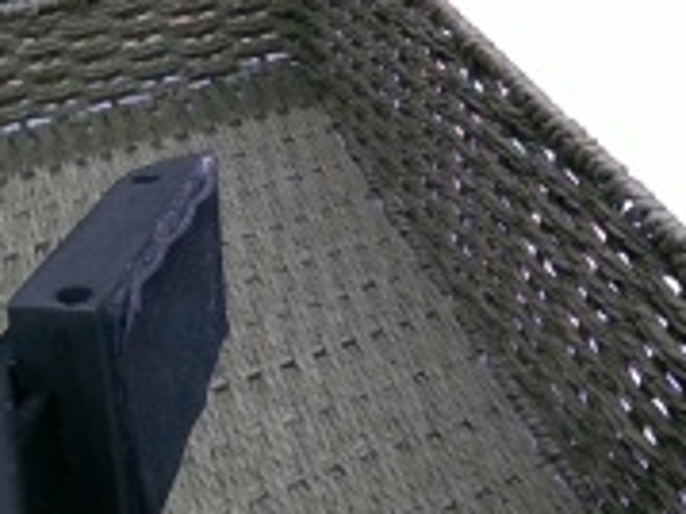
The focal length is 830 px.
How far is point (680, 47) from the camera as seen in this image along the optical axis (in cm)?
45.2

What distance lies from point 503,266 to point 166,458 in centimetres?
19.4

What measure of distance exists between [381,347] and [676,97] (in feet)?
0.74

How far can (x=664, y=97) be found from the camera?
1.375 feet

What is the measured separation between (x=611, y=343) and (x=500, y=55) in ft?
0.29

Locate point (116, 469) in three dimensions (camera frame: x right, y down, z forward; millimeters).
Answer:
(-21, 19, 79)

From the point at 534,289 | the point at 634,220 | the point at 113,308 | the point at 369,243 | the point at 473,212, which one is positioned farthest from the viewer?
the point at 369,243

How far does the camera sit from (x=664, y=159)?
0.38 meters

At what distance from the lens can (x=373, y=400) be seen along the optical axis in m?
0.29

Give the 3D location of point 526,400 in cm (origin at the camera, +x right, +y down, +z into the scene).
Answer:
(6.3, 4.9, 28.0)

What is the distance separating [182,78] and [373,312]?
0.18 metres

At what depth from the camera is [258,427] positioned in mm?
287

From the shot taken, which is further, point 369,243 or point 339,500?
point 369,243

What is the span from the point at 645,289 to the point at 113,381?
0.15 meters

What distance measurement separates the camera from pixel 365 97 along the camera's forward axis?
1.145ft

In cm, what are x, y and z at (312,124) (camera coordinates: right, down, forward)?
(-1.4, -6.5, 40.5)

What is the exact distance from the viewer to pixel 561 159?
0.713 feet

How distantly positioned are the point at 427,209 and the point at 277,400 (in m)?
0.09

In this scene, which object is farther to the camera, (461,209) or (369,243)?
(369,243)

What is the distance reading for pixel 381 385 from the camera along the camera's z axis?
295 mm

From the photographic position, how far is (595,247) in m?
0.21

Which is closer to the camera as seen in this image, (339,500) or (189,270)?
(189,270)

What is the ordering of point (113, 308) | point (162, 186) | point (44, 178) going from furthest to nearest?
point (44, 178) → point (162, 186) → point (113, 308)
